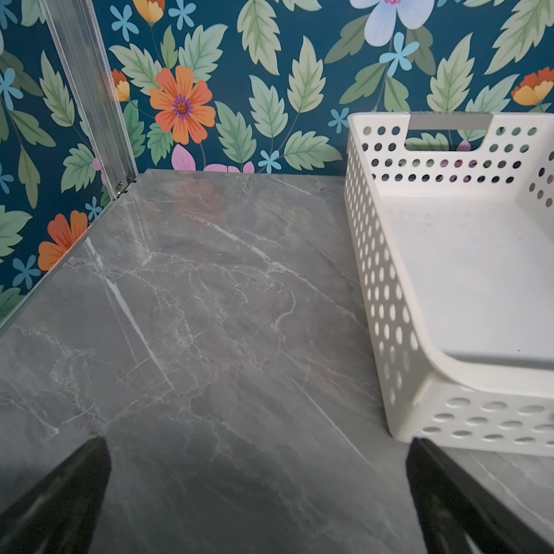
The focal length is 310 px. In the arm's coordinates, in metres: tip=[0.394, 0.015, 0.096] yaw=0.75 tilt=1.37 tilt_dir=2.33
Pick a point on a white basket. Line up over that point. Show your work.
White basket: at (535, 252)
Where the gripper would land: (268, 538)
Gap right in the image ≈ 0.247 m
Gap up in the image ≈ 0.191 m
Image right, in the arm's axes = (cos(yaw), sin(yaw)) = (cos(0.75), sin(0.75)) = (0.732, 0.682)
Image up, in the arm's axes = (-sin(yaw), cos(yaw)) = (-0.682, 0.732)
Move = gap right × image right + gap up × image up = 0.247 × (0.732, 0.682) + 0.191 × (-0.682, 0.732) = (0.051, 0.308) m
Goal = tip + move = (0.394, 0.015) + (0.051, 0.308) = (0.445, 0.323) m
Length of the move = √(0.051² + 0.308²) = 0.312 m
Lined up already (within 0.02 m)? 0.312 ≥ 0.02, so no
